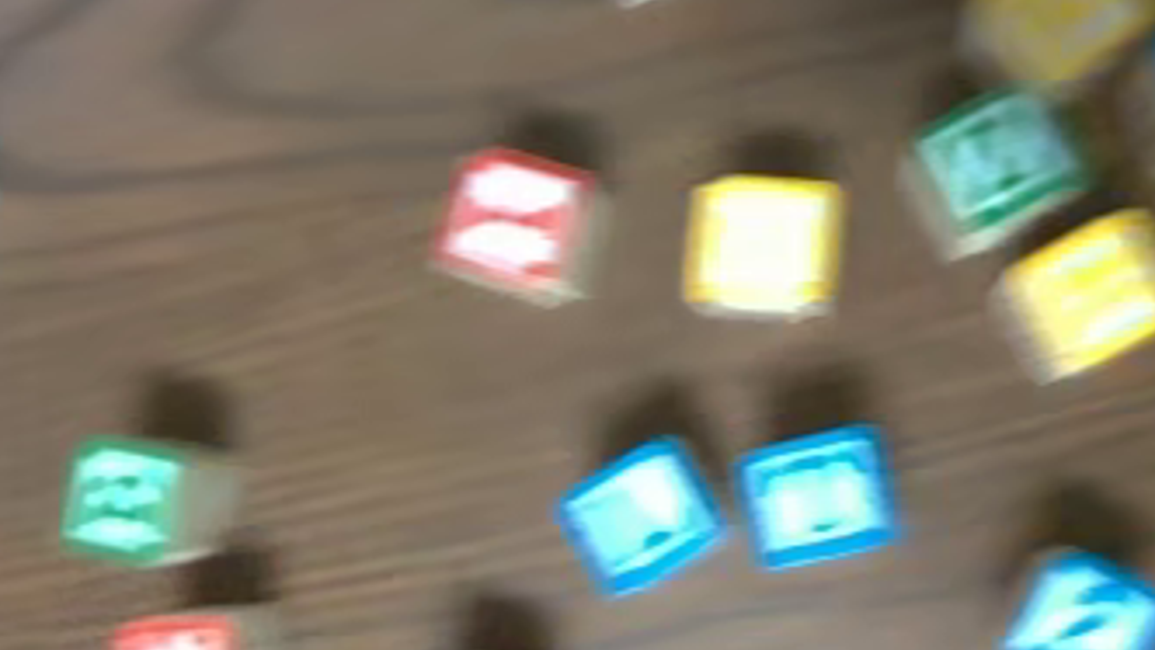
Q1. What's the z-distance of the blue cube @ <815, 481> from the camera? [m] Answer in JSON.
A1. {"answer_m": 0.282}

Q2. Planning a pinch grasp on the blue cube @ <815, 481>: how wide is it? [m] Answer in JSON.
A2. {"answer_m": 0.035}

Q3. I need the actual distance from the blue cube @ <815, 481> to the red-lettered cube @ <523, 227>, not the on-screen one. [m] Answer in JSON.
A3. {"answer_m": 0.099}

